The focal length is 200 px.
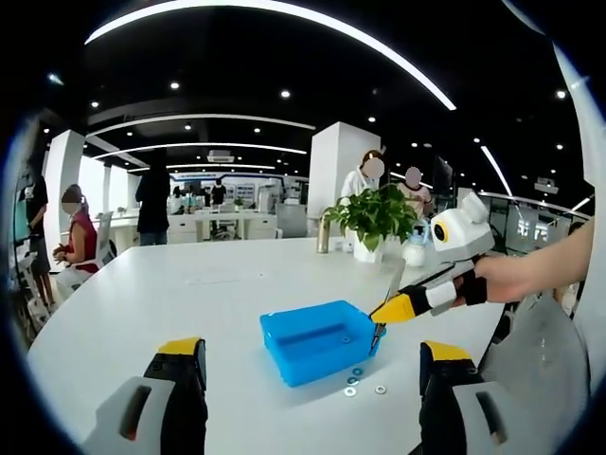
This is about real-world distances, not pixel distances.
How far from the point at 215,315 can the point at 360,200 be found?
0.639m

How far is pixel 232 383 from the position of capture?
0.208 m

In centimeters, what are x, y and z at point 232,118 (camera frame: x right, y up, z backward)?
(-156.4, 238.0, -294.4)

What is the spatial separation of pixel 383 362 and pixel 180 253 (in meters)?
0.882

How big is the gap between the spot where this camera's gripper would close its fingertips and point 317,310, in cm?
24.2

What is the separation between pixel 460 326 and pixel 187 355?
50.0 cm

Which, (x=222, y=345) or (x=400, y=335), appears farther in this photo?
(x=400, y=335)

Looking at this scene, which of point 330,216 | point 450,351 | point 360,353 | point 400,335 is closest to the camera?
point 450,351

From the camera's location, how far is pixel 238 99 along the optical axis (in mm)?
2266

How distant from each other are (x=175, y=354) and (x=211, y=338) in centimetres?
27.3

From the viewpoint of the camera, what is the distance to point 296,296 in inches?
19.68

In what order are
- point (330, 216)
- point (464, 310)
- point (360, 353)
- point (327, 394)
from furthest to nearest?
point (330, 216) → point (464, 310) → point (360, 353) → point (327, 394)

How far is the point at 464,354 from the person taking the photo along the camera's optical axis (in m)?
0.069

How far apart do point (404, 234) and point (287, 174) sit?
4590mm

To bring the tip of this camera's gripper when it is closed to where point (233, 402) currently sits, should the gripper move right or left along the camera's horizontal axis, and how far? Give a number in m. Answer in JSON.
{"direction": "left", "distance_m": 0.106}

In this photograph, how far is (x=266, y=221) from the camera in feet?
8.911

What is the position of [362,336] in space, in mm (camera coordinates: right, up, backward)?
(80, -155, -316)

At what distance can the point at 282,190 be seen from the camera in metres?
4.720

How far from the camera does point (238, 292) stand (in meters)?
0.483

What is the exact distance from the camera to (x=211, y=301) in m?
0.416

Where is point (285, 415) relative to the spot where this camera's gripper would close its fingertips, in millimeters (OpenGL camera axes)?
(-40, -140, -55)

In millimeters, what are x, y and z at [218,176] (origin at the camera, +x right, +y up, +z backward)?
(-2512, 1786, -4474)

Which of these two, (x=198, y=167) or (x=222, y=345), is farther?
(x=198, y=167)

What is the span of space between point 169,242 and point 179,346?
8.741 feet

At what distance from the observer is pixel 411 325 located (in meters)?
0.373

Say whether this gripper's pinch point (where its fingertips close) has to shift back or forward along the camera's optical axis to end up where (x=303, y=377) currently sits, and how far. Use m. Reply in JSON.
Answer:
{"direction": "forward", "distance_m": 0.107}

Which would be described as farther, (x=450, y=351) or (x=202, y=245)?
(x=202, y=245)
